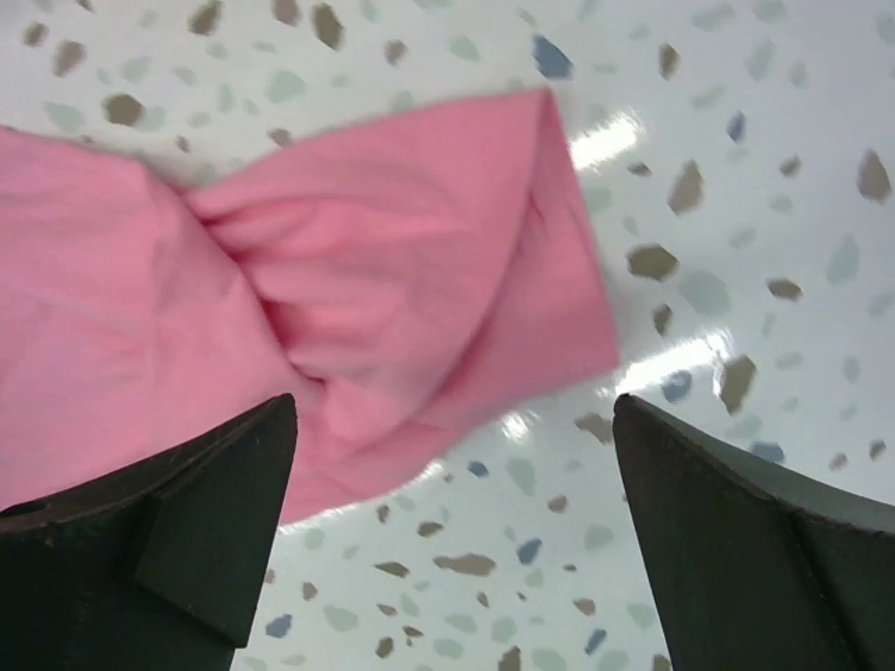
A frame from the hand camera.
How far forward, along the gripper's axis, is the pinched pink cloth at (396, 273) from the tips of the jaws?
About 8.9 cm along the axis.
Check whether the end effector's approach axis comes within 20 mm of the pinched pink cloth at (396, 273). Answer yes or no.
No.
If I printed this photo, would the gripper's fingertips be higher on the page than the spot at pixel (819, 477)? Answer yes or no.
Yes.
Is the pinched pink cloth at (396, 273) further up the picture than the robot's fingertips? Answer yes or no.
Yes.
